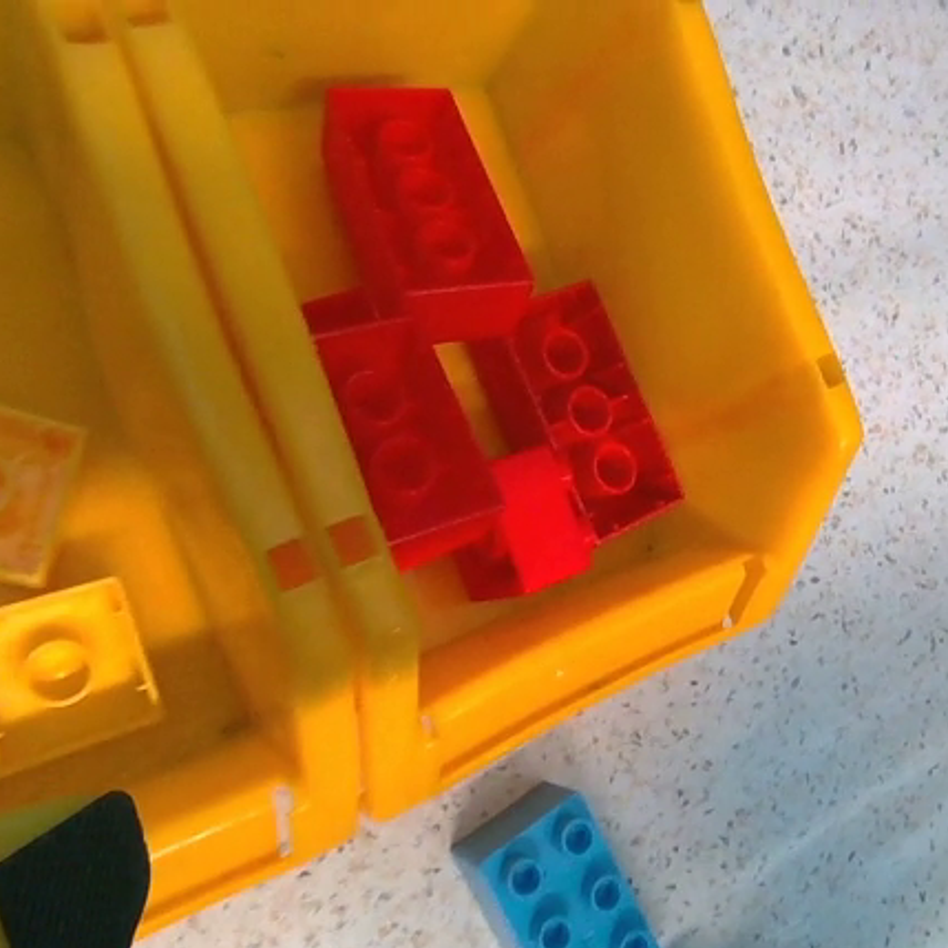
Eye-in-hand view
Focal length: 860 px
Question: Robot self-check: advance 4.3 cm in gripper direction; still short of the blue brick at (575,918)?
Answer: yep

